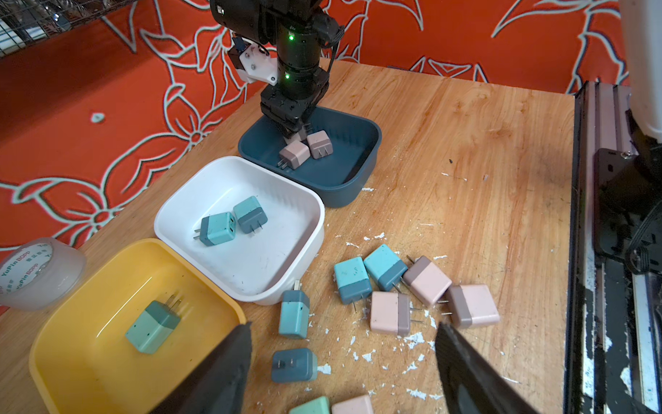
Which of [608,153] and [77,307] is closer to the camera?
[77,307]

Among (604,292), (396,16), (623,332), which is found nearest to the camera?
(623,332)

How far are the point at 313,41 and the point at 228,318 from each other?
0.349 m

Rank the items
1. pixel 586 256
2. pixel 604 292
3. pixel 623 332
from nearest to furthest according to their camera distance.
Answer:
pixel 623 332
pixel 604 292
pixel 586 256

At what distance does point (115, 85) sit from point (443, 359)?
597mm

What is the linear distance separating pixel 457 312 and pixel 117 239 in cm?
55.5

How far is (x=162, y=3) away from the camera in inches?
17.31

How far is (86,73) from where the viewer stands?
0.399m

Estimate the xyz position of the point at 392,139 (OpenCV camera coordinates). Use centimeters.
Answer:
(12.7, -12.8, 48.2)

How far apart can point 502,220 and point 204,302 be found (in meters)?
0.445

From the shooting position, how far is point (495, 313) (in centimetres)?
26.9

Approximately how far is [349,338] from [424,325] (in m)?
0.092

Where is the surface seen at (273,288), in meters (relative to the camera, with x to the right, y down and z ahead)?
(-0.065, 0.087, 0.286)

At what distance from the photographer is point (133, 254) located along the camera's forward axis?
1.177 feet

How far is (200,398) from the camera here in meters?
0.068

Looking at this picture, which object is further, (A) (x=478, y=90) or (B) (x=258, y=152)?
(A) (x=478, y=90)

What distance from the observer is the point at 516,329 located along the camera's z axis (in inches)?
10.97

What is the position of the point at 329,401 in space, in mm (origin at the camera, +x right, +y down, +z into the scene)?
(-1, 198, 275)

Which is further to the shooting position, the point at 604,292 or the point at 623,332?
the point at 604,292

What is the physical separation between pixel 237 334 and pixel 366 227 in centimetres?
30.9

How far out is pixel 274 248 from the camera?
1.271 ft

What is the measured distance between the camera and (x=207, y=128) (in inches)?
23.71

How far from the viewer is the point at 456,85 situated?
21.56 inches
